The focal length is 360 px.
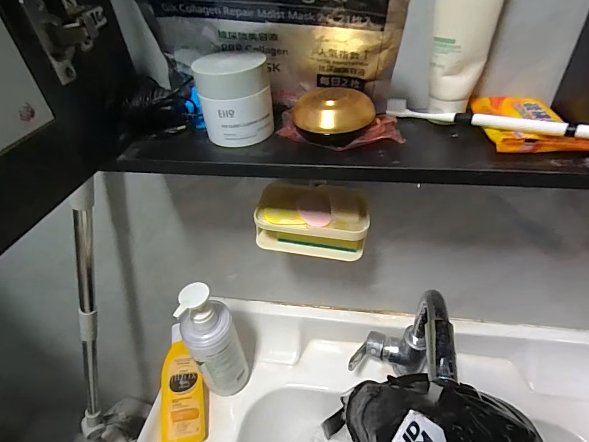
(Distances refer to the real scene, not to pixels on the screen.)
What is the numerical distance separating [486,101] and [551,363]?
47.6 centimetres

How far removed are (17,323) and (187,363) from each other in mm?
871

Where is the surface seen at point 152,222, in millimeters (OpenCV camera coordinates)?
(-235, 2, 593)

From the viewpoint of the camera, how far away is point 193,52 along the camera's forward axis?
0.37 m

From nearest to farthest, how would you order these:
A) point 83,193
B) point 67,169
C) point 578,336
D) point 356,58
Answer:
point 67,169, point 356,58, point 83,193, point 578,336

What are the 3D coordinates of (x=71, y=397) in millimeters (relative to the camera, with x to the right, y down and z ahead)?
(-853, 676, 1364)

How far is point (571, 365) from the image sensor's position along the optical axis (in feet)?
1.89

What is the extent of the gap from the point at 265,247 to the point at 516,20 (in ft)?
1.13

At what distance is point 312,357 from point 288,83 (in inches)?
19.59

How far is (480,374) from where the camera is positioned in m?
0.60

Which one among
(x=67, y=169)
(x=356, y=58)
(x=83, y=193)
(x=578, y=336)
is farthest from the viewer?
(x=578, y=336)

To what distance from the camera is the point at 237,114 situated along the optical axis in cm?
33.7

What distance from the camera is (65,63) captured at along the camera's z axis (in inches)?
11.50

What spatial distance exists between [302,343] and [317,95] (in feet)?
1.58

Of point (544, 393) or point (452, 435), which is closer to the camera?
point (452, 435)

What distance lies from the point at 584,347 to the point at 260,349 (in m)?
0.54

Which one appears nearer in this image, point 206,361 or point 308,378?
point 206,361

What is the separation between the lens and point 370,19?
1.018 ft

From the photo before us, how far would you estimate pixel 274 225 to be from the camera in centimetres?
41.9

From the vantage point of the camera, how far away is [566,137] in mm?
288

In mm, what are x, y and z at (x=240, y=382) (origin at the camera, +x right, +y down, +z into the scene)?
(-92, 273, 603)

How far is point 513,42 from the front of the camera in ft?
1.12
